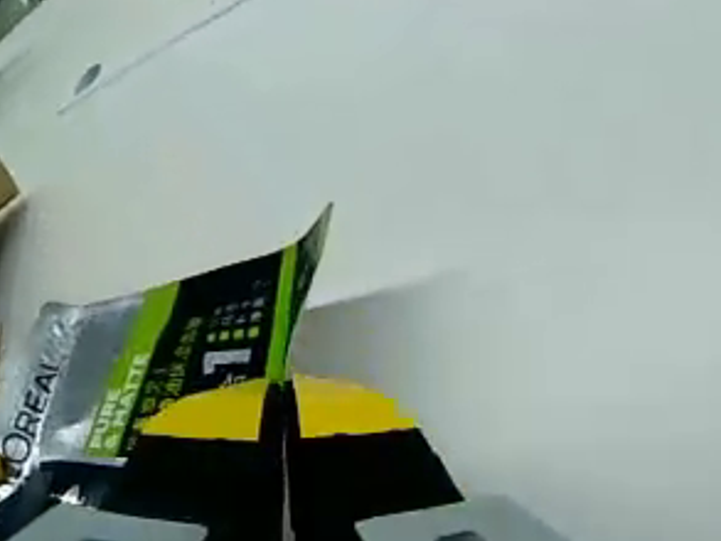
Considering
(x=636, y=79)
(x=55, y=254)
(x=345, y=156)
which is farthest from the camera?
(x=55, y=254)

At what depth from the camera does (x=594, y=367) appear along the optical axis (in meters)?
0.14

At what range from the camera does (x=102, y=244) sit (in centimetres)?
28.2

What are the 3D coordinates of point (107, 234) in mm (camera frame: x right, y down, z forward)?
(-151, -17, 286)

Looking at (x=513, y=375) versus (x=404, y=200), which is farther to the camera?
(x=404, y=200)

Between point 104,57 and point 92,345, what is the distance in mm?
390

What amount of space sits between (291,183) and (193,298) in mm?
82

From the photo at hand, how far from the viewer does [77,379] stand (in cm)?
17.0

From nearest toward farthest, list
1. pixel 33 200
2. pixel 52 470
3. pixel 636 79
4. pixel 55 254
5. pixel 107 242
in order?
pixel 52 470 < pixel 636 79 < pixel 107 242 < pixel 55 254 < pixel 33 200

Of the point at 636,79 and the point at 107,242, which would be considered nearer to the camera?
the point at 636,79

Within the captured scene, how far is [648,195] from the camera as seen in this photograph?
15.2cm

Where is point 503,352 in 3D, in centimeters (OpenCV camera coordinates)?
(4.4, 2.7, 15.6)

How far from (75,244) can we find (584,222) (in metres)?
0.29

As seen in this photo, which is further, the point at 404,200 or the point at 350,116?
the point at 350,116

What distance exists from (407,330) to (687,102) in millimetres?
130

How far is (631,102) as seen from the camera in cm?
16.7

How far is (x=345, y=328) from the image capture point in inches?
7.30

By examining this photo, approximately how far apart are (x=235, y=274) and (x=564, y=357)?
10.8 centimetres

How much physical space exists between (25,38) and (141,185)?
75.7 cm

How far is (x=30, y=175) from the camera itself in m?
0.39

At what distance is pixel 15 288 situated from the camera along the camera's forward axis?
0.31 metres

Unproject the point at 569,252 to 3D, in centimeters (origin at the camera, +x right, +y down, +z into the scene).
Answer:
(6.8, -0.3, 15.9)

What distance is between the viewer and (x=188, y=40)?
0.36 metres
